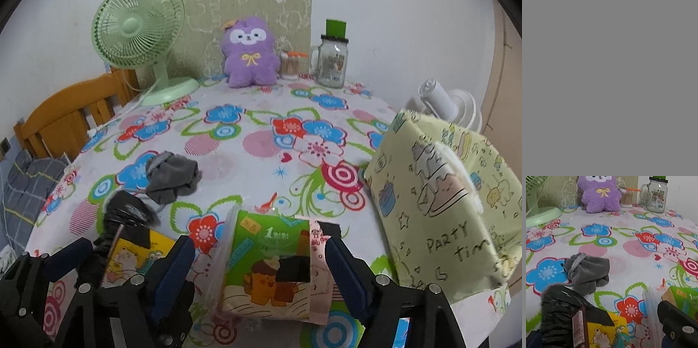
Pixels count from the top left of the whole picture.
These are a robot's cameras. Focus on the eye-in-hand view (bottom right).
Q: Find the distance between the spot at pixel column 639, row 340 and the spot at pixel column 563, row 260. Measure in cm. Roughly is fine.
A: Approximately 18 centimeters
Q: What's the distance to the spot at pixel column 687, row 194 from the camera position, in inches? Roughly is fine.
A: Approximately 26 inches
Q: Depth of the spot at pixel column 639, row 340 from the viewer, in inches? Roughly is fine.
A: Approximately 5 inches
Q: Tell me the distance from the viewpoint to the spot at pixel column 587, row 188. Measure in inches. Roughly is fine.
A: Approximately 18 inches
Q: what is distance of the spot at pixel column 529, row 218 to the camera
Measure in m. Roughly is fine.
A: Approximately 0.41 meters
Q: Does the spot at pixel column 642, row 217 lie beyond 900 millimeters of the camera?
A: No
